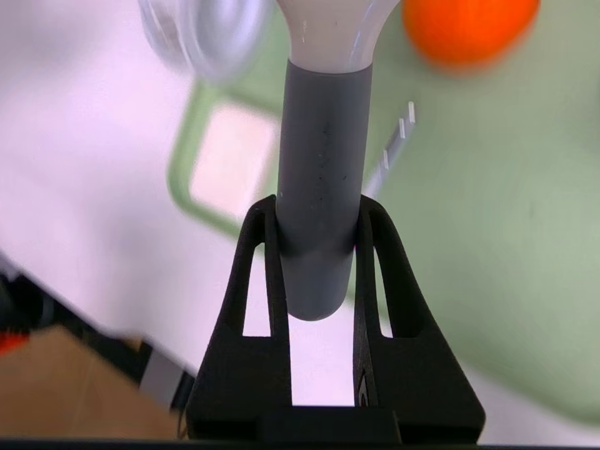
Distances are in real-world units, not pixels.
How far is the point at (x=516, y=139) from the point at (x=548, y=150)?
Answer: Approximately 2.0 cm
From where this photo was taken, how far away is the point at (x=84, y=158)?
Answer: Approximately 40.5 cm
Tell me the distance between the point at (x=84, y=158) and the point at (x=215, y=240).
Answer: Approximately 17.6 cm
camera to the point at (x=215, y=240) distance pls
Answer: Approximately 35.5 cm
